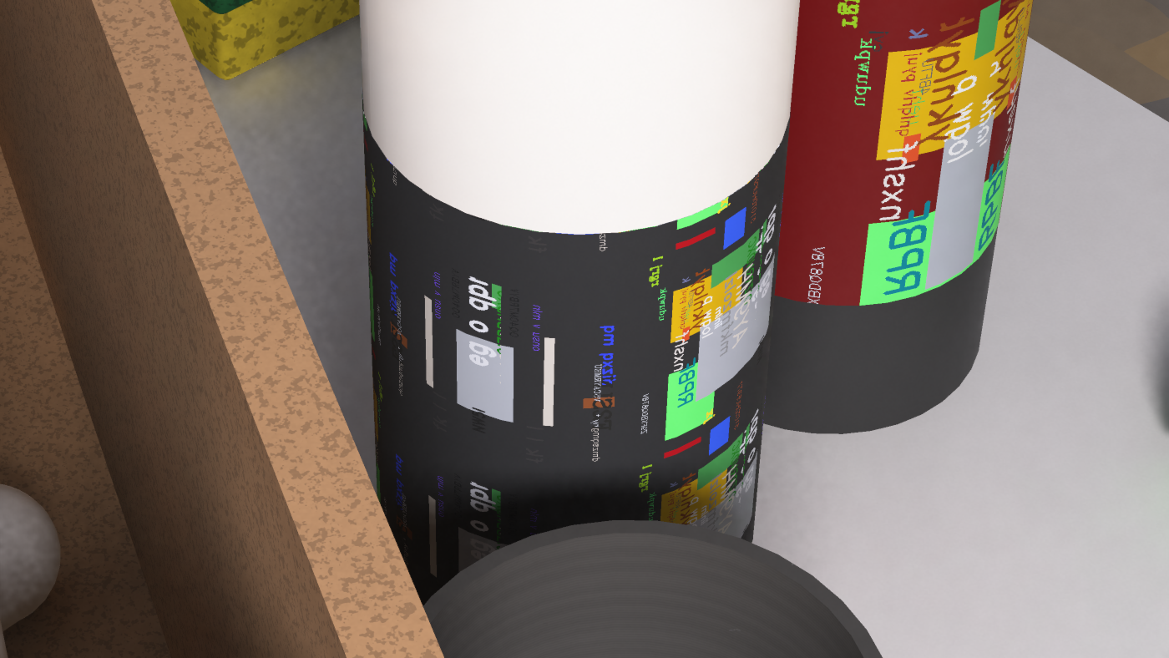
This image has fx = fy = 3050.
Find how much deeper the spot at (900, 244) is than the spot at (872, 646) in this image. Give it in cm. 14.5
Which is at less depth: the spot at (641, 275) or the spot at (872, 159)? spot at (641, 275)
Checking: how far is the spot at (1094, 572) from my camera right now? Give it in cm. 66.2
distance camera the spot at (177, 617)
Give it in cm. 60.7
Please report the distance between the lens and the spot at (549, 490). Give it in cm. 55.7
